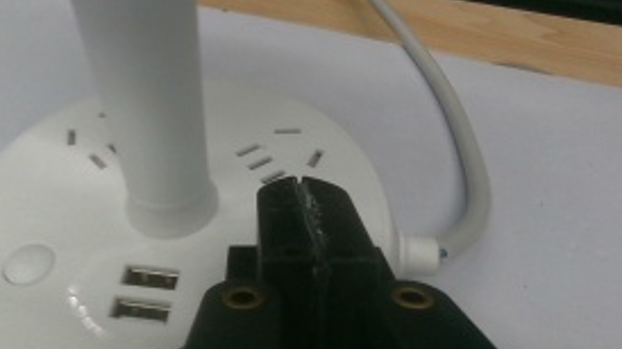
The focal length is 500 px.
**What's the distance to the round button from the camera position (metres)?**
0.119

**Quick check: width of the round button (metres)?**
0.012

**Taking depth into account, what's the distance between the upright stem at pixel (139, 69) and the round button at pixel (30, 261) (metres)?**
0.059

